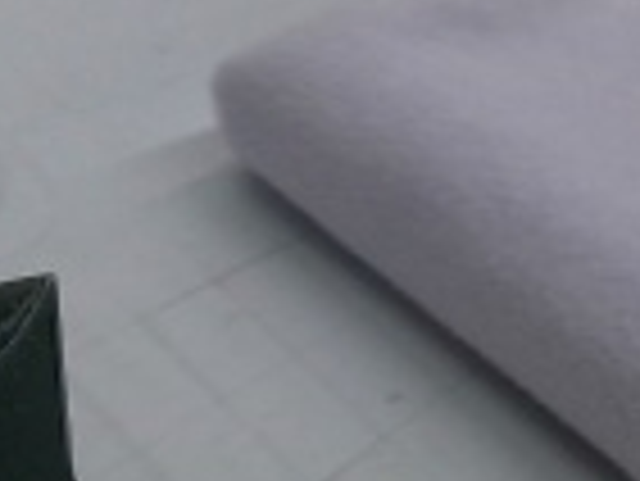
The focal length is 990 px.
(1) What's the difference between how far the spot at <102, 124> is and how far the spot at <569, 215> is from the camera?
A. 1.1 inches
B. 1.8 inches
C. 0.6 inches
Solution: B
(2) i need the depth for the spot at <528, 456>
A. 3.7 inches
B. 7.4 inches
Solution: B
(3) How far is the spot at <74, 129> away from the spot at <528, 456>?
A. 2.7 inches
B. 0.8 inches
C. 4.9 inches
D. 1.5 inches
Solution: C
